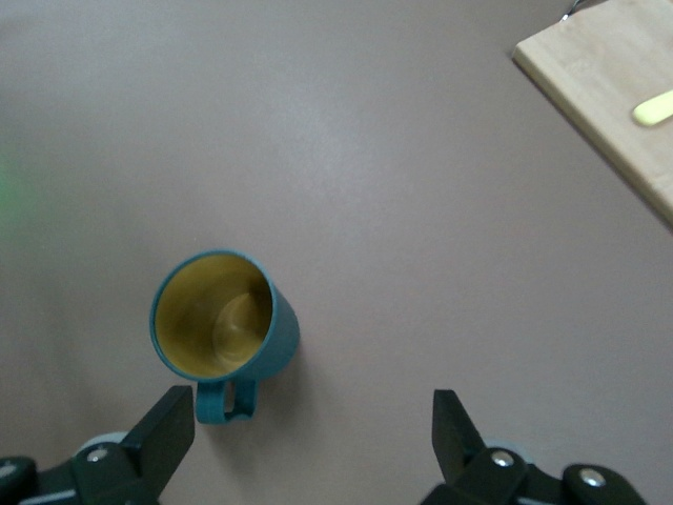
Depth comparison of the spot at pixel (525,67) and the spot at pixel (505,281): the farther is the spot at pixel (525,67).
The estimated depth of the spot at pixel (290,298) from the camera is 355mm.
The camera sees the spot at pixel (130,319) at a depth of 361mm.
